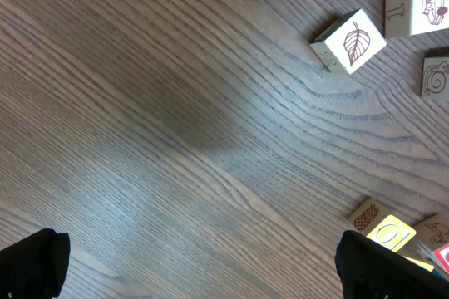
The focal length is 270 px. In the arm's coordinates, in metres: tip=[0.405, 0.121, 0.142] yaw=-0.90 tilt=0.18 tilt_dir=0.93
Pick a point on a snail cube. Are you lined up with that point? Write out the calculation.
Snail cube: at (439, 82)
Going straight down, the gripper lands at: (199, 143)
Gap right in the image ≈ 0.172 m
Gap up in the image ≈ 0.055 m
Image right, in the arm's axes = (cos(yaw), sin(yaw)) = (cos(-0.90), sin(-0.90)) = (0.622, -0.783)
Image up, in the arm's axes = (-sin(yaw), cos(yaw)) = (0.783, 0.622)
Move = gap right × image right + gap up × image up = 0.172 × (0.622, -0.783) + 0.055 × (0.783, 0.622) = (0.150, -0.100) m
Goal = tip + move = (0.405, 0.121) + (0.150, -0.100) = (0.555, 0.021) m
Length of the move = √(0.150² + (-0.100)²) = 0.180 m
Lined up (within 0.02 m)? 0.180 ≥ 0.02, so no
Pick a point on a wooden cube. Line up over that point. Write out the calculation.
Wooden cube: at (349, 42)
Going straight down, the gripper lands at: (199, 143)
Gap right in the image ≈ 0.098 m
Gap up in the image ≈ 0.080 m
Image right, in the arm's axes = (cos(yaw), sin(yaw)) = (cos(-0.90), sin(-0.90)) = (0.622, -0.783)
Image up, in the arm's axes = (-sin(yaw), cos(yaw)) = (0.783, 0.622)
Move = gap right × image right + gap up × image up = 0.098 × (0.622, -0.783) + 0.080 × (0.783, 0.622) = (0.124, -0.027) m
Goal = tip + move = (0.405, 0.121) + (0.124, -0.027) = (0.529, 0.094) m
Length of the move = √(0.124² + (-0.027)²) = 0.127 m
Lined up before the move (within 0.02 m)? 0.127 ≥ 0.02, so no
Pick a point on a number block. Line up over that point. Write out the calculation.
Number block: at (377, 224)
Going straight down, the gripper lands at: (199, 143)
Gap right in the image ≈ 0.146 m
Gap up in the image ≈ -0.057 m
Image right, in the arm's axes = (cos(yaw), sin(yaw)) = (cos(-0.90), sin(-0.90)) = (0.622, -0.783)
Image up, in the arm's axes = (-sin(yaw), cos(yaw)) = (0.783, 0.622)
Move = gap right × image right + gap up × image up = 0.146 × (0.622, -0.783) + (-0.057) × (0.783, 0.622) = (0.046, -0.150) m
Goal = tip + move = (0.405, 0.121) + (0.046, -0.150) = (0.451, -0.029) m
Length of the move = √(0.046² + (-0.150)²) = 0.157 m
Lined up before the move (within 0.02 m)? 0.157 ≥ 0.02, so no
